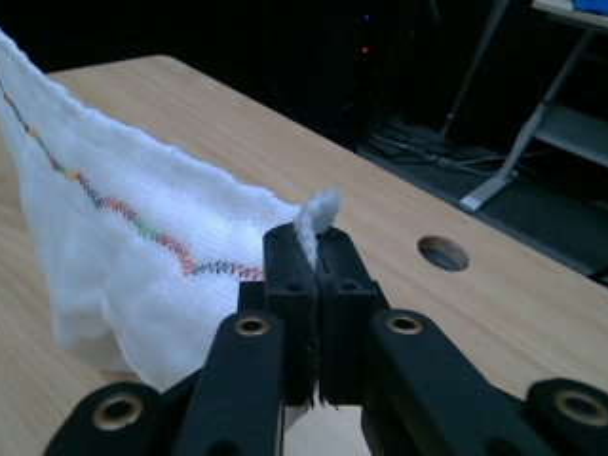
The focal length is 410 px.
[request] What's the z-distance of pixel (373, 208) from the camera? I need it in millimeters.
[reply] 443 mm
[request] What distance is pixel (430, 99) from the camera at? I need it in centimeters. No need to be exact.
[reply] 215 cm
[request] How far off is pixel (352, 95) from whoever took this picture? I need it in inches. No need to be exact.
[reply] 67 in
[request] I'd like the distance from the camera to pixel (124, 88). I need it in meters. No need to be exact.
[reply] 0.55 m
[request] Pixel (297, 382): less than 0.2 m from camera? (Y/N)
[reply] Y
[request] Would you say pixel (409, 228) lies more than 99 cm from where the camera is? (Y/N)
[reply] N
